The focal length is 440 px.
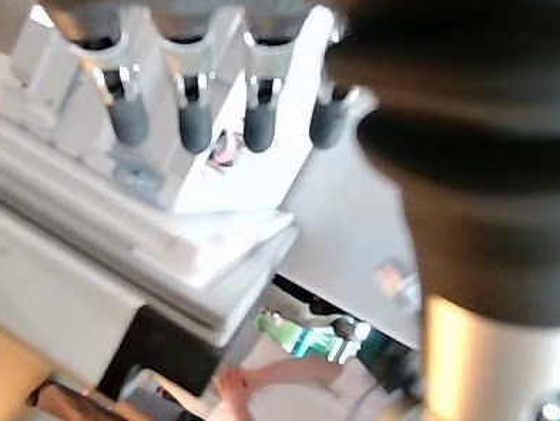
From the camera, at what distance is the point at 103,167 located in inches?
10.63

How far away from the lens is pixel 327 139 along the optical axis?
0.174 metres

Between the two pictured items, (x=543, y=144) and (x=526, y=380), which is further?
(x=526, y=380)

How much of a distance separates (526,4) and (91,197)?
22.6 centimetres

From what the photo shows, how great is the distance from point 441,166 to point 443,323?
3.5 cm

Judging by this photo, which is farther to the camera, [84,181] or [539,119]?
[84,181]

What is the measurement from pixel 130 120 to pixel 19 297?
10.3 centimetres

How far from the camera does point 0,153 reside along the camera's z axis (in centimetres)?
23.8

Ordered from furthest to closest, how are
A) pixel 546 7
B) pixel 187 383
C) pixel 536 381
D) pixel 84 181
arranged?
pixel 84 181, pixel 187 383, pixel 536 381, pixel 546 7

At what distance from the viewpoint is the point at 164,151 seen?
0.270 meters

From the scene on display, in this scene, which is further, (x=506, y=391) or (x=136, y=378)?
(x=136, y=378)

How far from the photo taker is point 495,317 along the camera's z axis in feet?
0.252

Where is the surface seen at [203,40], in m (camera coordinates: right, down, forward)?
(-0.023, -0.048, 0.135)

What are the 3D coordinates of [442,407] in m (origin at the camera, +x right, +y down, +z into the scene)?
(0.036, 0.044, 0.099)

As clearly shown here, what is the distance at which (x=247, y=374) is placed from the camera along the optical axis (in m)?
1.109

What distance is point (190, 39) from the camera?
132mm

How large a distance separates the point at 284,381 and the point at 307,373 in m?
0.062

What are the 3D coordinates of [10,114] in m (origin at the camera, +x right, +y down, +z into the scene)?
(-0.163, -0.057, 0.269)

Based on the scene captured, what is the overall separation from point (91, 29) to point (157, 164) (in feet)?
0.537

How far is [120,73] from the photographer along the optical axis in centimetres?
13.6

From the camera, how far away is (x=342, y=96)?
14.6cm

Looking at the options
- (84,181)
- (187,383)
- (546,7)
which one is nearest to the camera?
(546,7)
